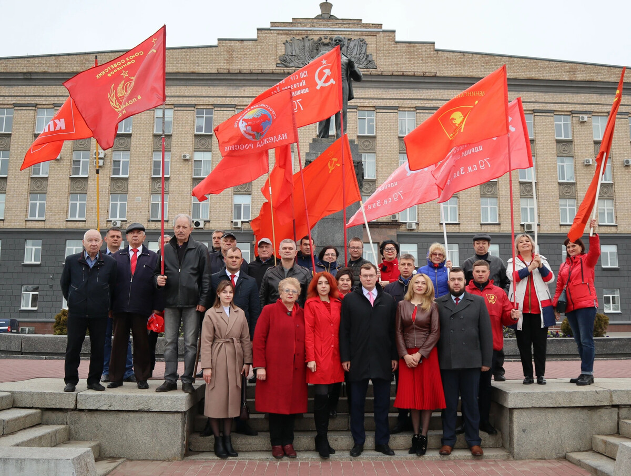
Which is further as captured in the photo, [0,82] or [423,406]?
[0,82]

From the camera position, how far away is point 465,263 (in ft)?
25.0

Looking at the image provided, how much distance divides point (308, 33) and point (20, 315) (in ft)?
83.4

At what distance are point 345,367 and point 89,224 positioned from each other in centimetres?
3085

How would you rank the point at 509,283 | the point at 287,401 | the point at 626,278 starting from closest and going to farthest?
the point at 287,401, the point at 509,283, the point at 626,278

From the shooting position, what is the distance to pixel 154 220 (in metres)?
32.7

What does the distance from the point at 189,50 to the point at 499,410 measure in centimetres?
3341

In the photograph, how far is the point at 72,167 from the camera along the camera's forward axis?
1321 inches

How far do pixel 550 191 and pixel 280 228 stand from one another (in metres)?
29.0

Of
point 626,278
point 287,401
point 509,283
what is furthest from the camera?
point 626,278

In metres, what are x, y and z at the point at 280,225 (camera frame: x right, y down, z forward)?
(-0.61, -0.22, 8.98)

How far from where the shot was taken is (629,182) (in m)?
33.5

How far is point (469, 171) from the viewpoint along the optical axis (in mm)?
7109

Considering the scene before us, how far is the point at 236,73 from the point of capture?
33.9 metres

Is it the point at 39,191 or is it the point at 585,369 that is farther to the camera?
the point at 39,191

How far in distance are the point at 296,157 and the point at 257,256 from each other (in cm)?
1978

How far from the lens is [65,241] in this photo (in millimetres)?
32688

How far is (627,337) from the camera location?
43.3ft

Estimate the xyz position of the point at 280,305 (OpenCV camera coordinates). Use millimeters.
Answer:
(-386, 745, 5773)

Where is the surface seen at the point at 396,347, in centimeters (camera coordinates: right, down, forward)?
(90, 122, 583)

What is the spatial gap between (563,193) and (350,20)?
1796 centimetres

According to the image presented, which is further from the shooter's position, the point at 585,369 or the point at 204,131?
the point at 204,131

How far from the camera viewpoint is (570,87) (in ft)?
113
